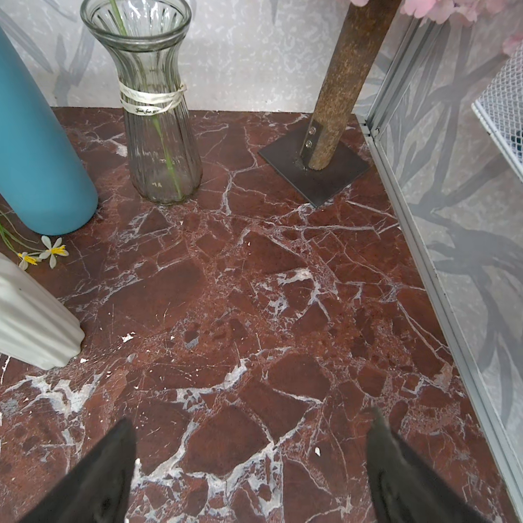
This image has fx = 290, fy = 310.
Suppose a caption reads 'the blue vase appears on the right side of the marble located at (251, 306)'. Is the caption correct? No.
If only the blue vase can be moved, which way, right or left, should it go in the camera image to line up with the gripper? Right.
